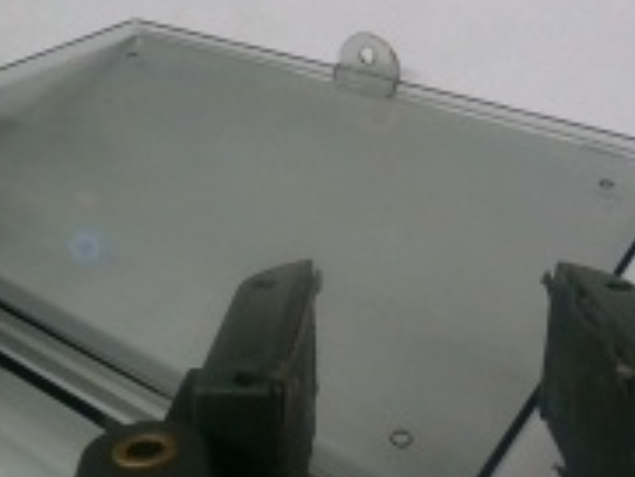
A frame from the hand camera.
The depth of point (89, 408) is 9.4 cm.
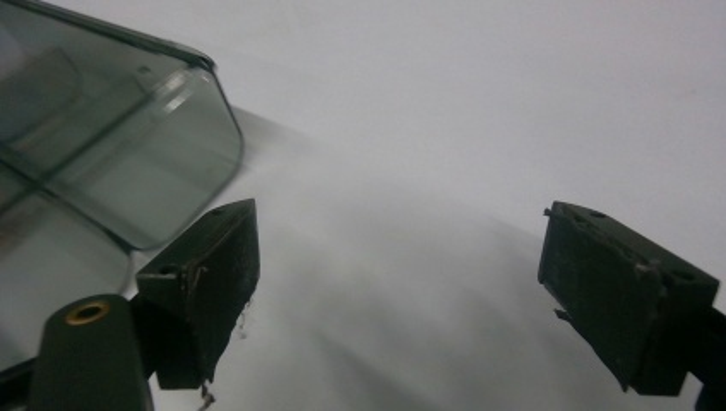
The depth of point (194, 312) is 6.6 cm.
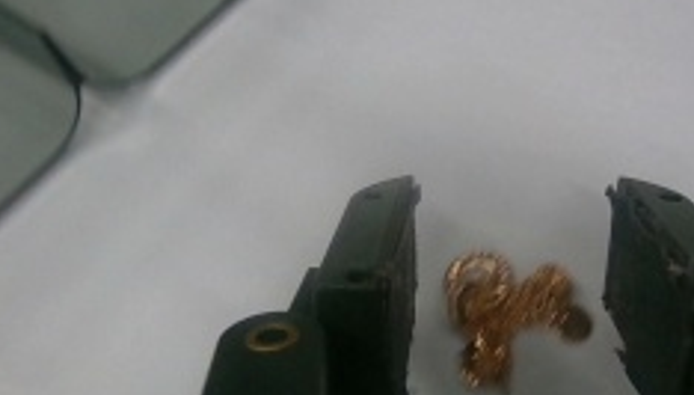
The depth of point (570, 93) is 13.5 cm.
